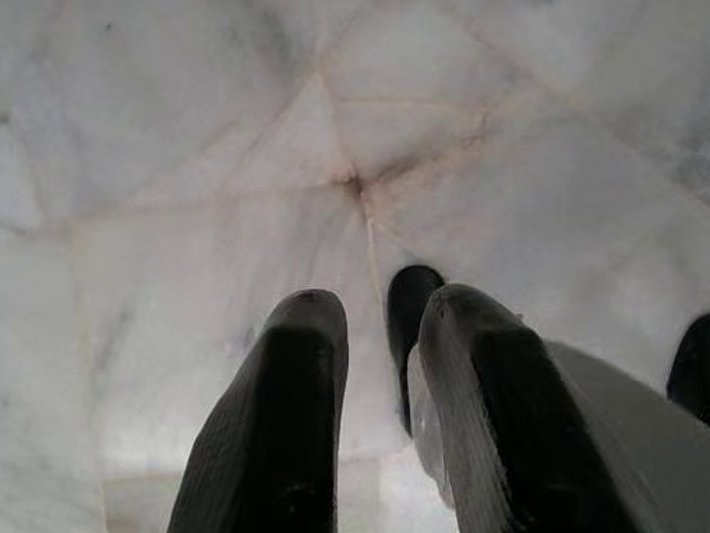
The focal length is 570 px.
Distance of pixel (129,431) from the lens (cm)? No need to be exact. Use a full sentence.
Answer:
The estimated depth of pixel (129,431) from the camera is 70 centimetres.
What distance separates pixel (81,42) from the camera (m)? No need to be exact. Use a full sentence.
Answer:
In this image, the depth of pixel (81,42) is roughly 0.71 metres.
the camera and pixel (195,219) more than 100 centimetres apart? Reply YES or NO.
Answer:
NO
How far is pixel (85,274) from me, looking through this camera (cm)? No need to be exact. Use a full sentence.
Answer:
The range from the camera to pixel (85,274) is 70 centimetres.
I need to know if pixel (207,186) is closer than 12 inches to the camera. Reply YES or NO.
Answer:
NO
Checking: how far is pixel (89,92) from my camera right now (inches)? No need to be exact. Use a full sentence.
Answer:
Seen from the camera, pixel (89,92) lies at a depth of 28 inches.
